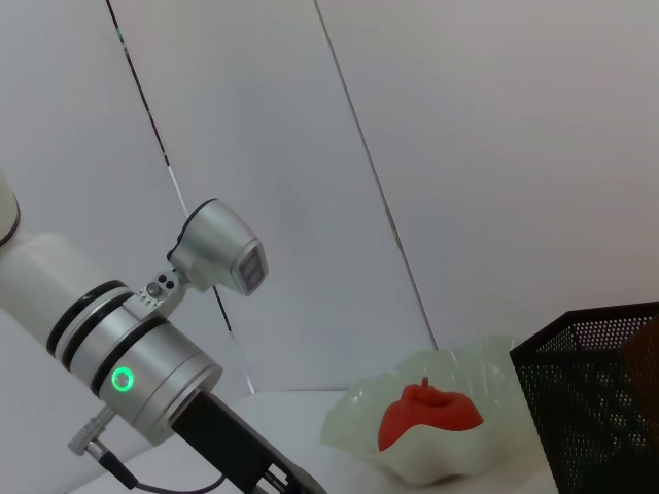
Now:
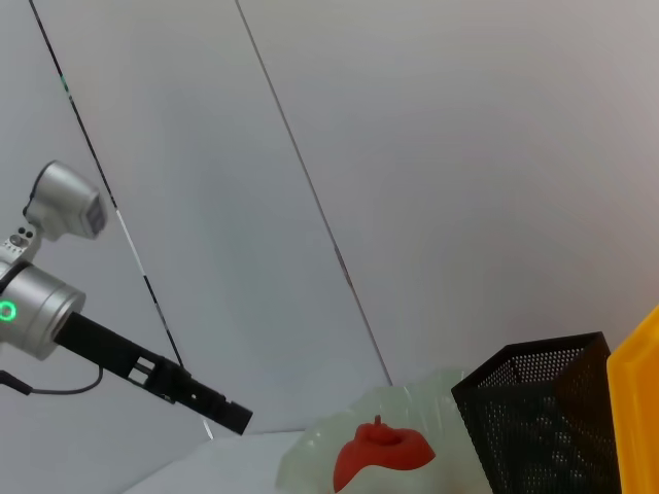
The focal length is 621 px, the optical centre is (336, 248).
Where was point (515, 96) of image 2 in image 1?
[587, 52]
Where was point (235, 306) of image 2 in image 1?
[281, 264]
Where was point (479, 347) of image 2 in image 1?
[531, 315]
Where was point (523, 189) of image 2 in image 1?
[590, 152]
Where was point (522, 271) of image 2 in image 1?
[583, 238]
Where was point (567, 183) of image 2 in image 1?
[638, 147]
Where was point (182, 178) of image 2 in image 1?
[233, 134]
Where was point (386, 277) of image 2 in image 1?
[437, 240]
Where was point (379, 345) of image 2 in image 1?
[426, 309]
